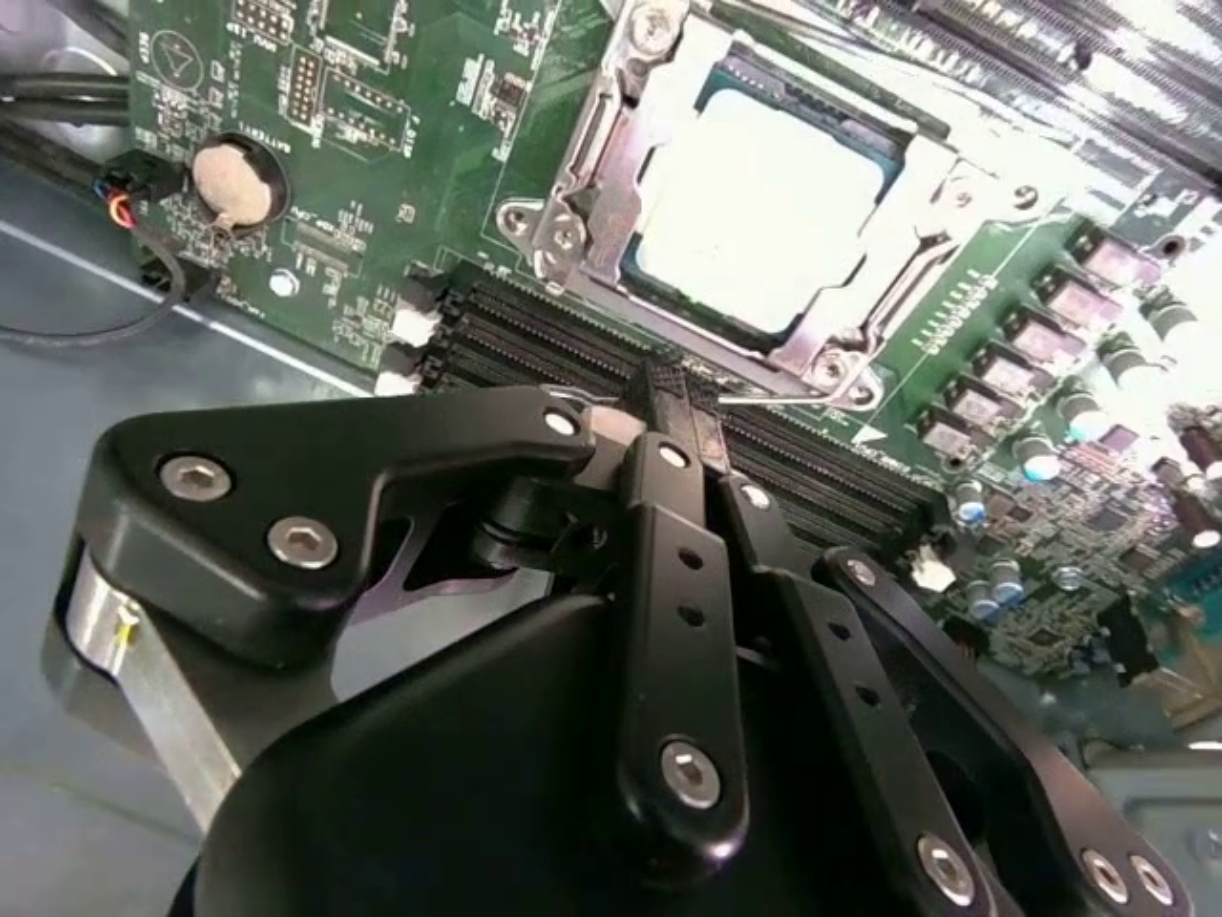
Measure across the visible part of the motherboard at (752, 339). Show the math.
Actual size ≈ 21.6 cm
Edges: (302, 339), (1200, 339)
Apparent size = 1200 − 302 = 898 px
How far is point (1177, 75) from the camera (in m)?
0.134
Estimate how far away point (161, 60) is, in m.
0.172
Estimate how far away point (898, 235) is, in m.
0.156
